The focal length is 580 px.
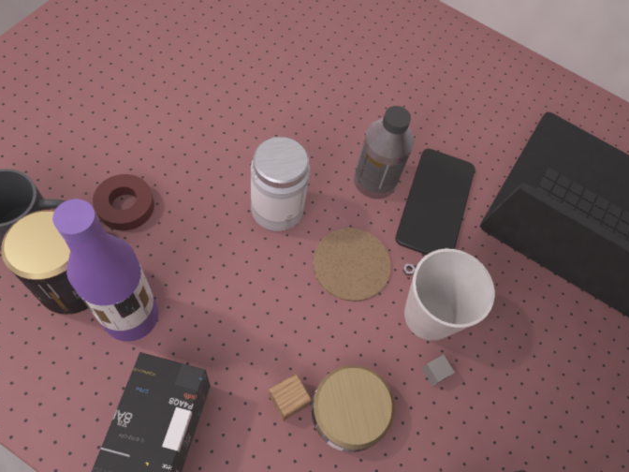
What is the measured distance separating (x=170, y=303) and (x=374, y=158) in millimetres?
288

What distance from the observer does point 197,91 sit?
795 mm

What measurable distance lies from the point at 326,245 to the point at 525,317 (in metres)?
0.257

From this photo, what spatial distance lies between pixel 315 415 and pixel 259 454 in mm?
72

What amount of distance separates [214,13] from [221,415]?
1.904ft

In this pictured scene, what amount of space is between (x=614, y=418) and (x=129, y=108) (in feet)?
2.325

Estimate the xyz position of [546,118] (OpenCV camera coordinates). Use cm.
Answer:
(33.4, -17.0, 82.1)

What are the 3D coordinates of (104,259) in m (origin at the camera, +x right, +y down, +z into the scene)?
(-0.175, 0.020, 0.487)

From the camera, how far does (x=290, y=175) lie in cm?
61.4

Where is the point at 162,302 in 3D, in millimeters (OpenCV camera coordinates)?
(-172, 75, 657)

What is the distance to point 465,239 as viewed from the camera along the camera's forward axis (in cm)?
73.2

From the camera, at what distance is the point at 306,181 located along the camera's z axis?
2.087 feet

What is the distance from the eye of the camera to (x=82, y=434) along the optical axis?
588mm

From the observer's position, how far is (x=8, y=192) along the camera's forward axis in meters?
0.658

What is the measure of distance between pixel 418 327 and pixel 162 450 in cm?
29.2

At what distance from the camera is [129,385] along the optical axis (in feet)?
1.778

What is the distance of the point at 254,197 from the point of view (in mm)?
664

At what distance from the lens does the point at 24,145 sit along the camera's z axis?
2.398ft
